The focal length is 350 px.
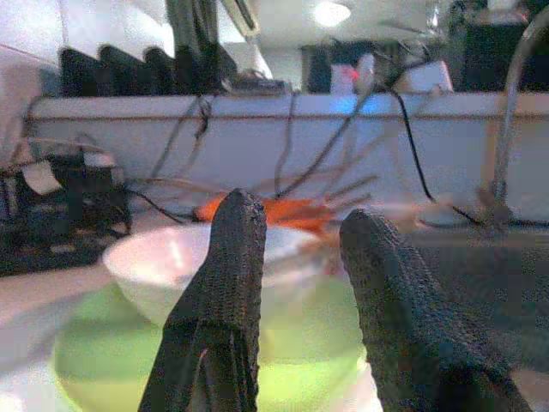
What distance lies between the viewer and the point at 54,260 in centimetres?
38.6

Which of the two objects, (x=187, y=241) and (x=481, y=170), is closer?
(x=187, y=241)

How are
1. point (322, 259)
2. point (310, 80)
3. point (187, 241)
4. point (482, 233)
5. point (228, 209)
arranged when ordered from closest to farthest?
1. point (228, 209)
2. point (322, 259)
3. point (187, 241)
4. point (482, 233)
5. point (310, 80)

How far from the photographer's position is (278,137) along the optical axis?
60.0 cm

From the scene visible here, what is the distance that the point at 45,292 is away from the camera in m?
0.331

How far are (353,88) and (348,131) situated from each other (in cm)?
9.9

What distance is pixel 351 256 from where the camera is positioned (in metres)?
0.094

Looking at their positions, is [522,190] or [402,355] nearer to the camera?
[402,355]

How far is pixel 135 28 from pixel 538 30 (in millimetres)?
996

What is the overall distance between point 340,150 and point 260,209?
1.688 feet

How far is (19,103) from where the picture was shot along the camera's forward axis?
0.638m

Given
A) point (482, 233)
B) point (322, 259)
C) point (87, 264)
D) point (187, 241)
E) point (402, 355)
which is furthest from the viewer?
point (482, 233)

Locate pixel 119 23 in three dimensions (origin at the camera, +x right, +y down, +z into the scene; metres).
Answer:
(-0.432, -0.503, 0.935)

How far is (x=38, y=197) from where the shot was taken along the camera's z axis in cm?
53.0

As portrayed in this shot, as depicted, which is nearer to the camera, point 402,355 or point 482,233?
point 402,355

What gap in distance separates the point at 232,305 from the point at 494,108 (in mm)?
643

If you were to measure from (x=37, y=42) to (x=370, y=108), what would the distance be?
0.660 metres

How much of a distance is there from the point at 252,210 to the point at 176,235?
223 mm

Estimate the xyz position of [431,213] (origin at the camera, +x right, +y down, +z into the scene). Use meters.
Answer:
(0.271, 0.012, 0.599)

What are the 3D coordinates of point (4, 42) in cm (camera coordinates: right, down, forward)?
(-48.8, -29.5, 61.3)

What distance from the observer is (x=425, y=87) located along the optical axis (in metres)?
0.550

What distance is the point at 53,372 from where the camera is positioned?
0.645ft

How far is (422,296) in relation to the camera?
0.064 meters
